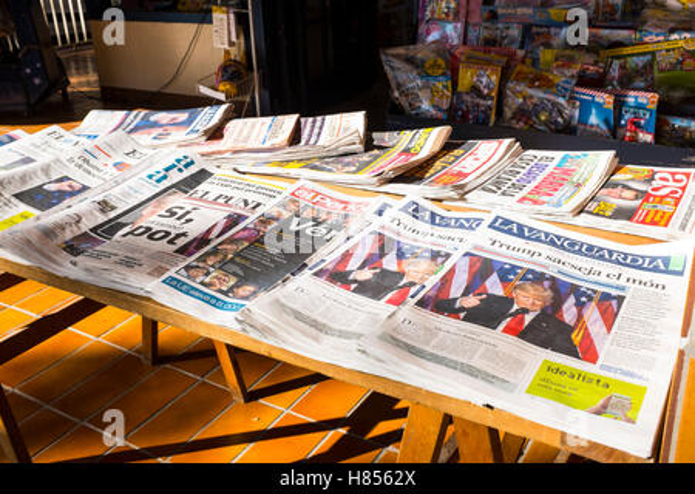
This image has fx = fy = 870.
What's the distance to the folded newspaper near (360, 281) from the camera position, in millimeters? Maybe 1232 mm.
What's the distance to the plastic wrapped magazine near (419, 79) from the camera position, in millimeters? Maybe 2692 mm.
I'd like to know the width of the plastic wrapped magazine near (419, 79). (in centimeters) Roughly 24.9 cm.
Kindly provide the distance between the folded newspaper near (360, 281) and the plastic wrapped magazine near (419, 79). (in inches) ~62.2 in
